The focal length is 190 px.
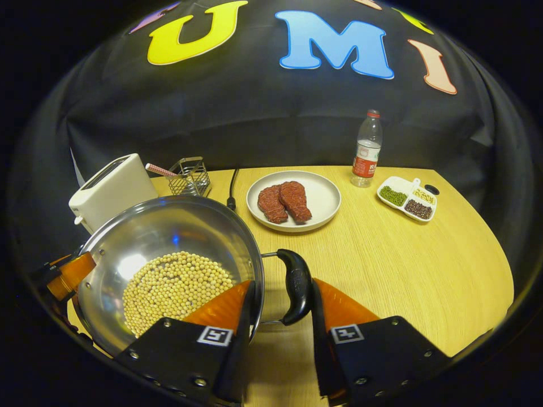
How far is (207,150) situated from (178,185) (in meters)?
0.166

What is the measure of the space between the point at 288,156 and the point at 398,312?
0.518 m

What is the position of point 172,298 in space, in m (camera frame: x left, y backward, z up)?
(0.126, -0.175, -0.135)

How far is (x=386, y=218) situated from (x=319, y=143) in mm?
305

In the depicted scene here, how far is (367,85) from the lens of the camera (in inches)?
13.94

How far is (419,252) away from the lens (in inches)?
9.92

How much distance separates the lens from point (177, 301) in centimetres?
17.3

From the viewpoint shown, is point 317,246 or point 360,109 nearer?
point 317,246

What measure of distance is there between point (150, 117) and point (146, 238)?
1.501 feet

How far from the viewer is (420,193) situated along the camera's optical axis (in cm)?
37.1

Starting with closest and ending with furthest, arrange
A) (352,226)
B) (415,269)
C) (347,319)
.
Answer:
(347,319), (415,269), (352,226)

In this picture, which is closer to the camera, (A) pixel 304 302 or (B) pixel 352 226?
(A) pixel 304 302

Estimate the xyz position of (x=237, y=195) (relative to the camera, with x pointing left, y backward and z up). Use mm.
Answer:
(83, -441, 23)

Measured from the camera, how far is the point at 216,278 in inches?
7.90

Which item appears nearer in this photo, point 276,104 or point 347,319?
point 347,319

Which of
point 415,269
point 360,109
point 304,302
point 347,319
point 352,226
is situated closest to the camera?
point 347,319

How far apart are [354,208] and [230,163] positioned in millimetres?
390

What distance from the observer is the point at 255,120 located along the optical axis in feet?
1.498

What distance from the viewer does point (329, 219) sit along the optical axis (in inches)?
12.89

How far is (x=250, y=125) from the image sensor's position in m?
0.467

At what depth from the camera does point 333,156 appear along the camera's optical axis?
0.523 m

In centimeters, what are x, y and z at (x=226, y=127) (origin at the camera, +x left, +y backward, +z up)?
(12.9, -46.6, 24.6)

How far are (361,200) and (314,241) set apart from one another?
0.601 feet
